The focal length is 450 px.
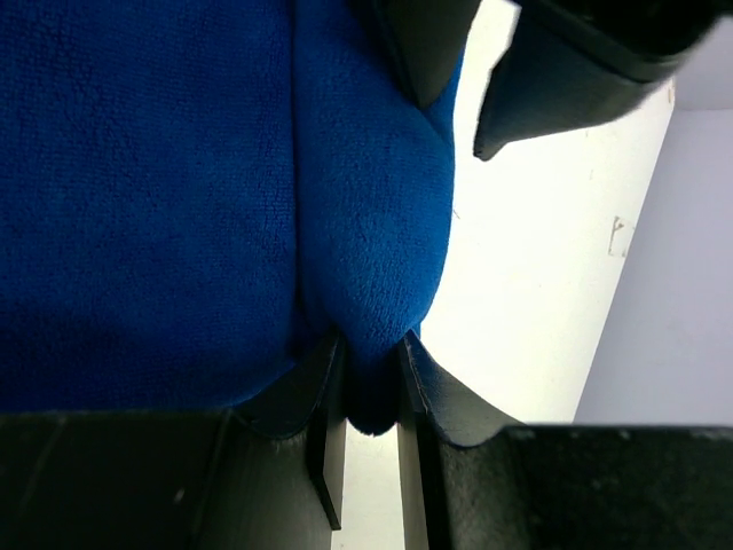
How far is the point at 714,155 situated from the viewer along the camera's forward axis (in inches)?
24.20

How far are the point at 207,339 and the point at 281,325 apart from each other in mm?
24

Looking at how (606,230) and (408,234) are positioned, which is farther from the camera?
(606,230)

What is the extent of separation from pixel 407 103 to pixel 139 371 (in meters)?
0.106

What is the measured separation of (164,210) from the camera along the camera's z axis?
0.383 ft

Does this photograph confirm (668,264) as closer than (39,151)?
No

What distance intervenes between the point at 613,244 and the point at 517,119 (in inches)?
19.80

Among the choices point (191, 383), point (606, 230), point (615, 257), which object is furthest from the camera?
point (615, 257)

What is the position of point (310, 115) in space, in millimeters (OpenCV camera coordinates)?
(-19, -49, 132)

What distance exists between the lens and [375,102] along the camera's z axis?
0.130m

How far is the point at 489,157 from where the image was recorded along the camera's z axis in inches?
5.15

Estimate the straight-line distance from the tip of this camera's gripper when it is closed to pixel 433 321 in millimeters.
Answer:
102

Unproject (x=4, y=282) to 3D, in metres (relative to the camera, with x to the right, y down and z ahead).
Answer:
(-0.080, 0.000, 0.096)

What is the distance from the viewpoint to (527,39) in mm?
63

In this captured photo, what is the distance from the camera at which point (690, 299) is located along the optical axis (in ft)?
1.847

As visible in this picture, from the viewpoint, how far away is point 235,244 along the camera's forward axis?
132mm

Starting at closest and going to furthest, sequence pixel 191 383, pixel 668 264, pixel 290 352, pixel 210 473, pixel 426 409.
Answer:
pixel 210 473, pixel 426 409, pixel 191 383, pixel 290 352, pixel 668 264

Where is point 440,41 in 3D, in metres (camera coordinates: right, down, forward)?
(0.016, -0.061, 0.114)

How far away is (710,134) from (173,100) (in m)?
0.752

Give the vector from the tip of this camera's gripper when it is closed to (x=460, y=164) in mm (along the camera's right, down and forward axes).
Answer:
(46, -79, 86)

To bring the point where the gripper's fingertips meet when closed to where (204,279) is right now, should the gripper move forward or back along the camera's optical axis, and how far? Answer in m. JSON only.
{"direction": "back", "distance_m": 0.022}

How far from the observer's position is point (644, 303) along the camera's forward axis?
58.8cm

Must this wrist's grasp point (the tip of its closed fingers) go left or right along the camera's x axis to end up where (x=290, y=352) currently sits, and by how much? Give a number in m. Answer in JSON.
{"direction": "left", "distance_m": 0.027}

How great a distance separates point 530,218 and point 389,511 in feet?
0.703

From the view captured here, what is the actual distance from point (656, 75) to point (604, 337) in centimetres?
61.5

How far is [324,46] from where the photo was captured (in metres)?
0.128

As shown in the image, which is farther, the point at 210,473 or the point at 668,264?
the point at 668,264
